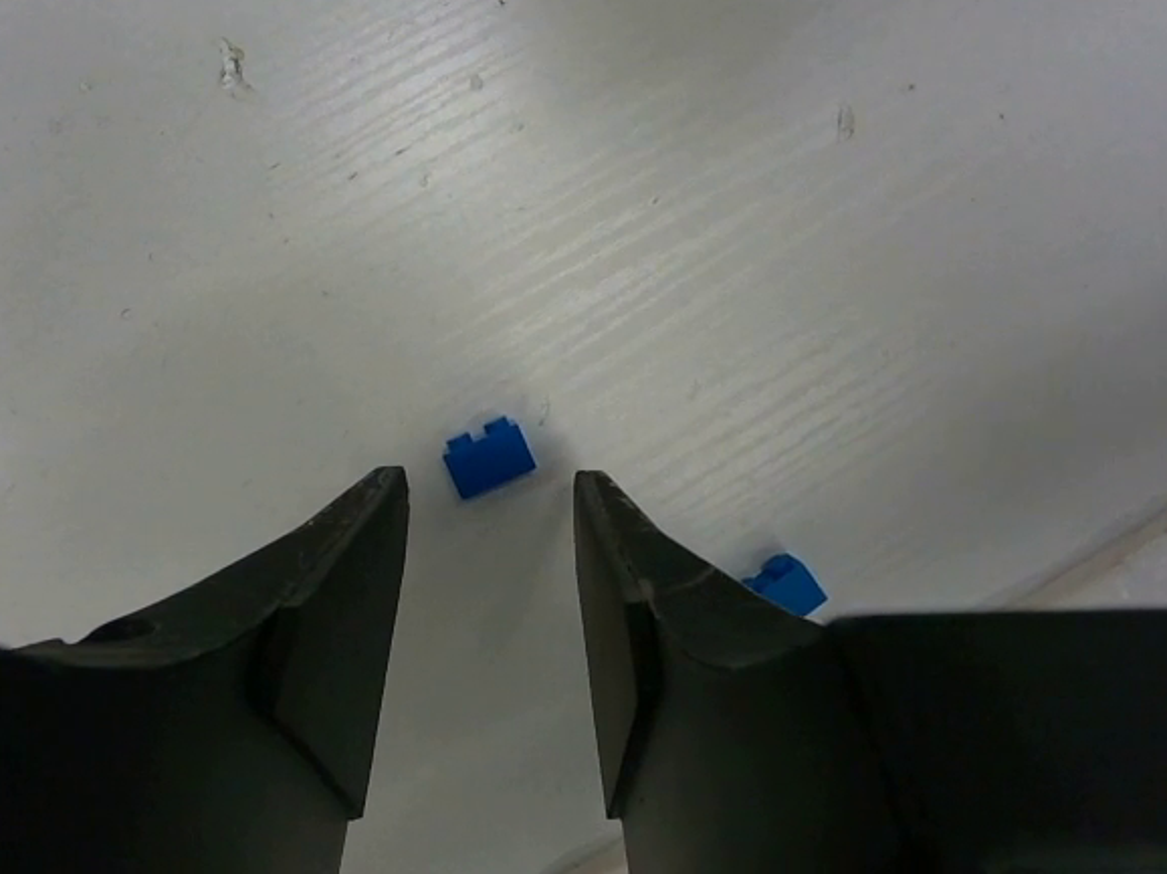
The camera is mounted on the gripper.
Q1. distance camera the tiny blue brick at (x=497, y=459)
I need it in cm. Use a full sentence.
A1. Measured from the camera, the tiny blue brick at (x=497, y=459) is 15.4 cm away.

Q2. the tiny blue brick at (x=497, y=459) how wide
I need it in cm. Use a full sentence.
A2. A gripper closing on the tiny blue brick at (x=497, y=459) needs an opening of about 1.0 cm.

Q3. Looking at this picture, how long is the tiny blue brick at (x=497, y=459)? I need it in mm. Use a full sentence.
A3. A ruler laid along the tiny blue brick at (x=497, y=459) would read about 16 mm.

